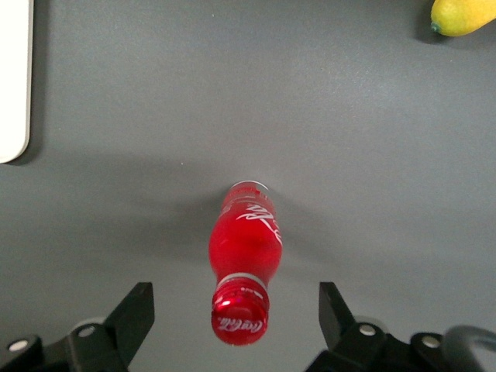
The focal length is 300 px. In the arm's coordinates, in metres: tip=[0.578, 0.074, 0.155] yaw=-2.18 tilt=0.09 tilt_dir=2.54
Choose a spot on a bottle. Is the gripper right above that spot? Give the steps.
Bottle: pixel (245, 247)
Spot straight below the gripper: (232, 288)
Gap right in the picture ≈ 0.006 m
Gap up in the picture ≈ 0.015 m
Picture right, in the arm's axes = (cos(yaw), sin(yaw)) = (cos(-2.18), sin(-2.18)) = (-0.572, -0.820)
Picture up, in the arm's axes = (-sin(yaw), cos(yaw)) = (0.820, -0.572)
Move = gap right × picture right + gap up × picture up = 0.006 × (-0.572, -0.820) + 0.015 × (0.820, -0.572) = (0.009, -0.013) m
Goal = tip + move = (0.578, 0.074) + (0.009, -0.013) = (0.587, 0.061) m
Length of the move = √(0.009² + (-0.013)²) = 0.016 m
Lined up (within 0.02 m)? 0.016 < 0.02, so yes
